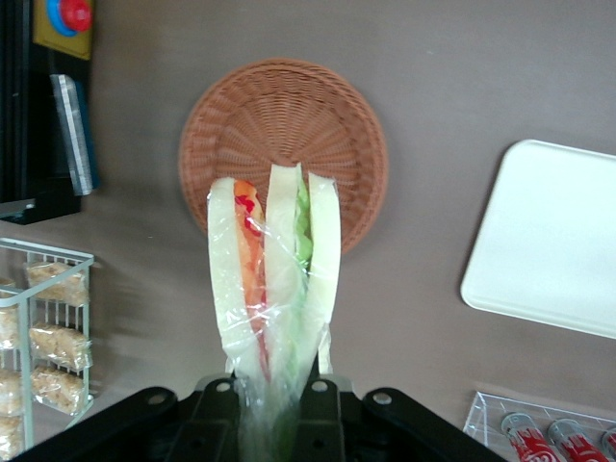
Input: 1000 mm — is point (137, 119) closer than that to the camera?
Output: yes
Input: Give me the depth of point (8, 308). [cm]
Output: 55.5 cm
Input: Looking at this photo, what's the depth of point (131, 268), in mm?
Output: 646 mm
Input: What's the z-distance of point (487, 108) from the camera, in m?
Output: 0.521 m
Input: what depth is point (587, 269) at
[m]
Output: 0.564 m
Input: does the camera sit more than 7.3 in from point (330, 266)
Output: no
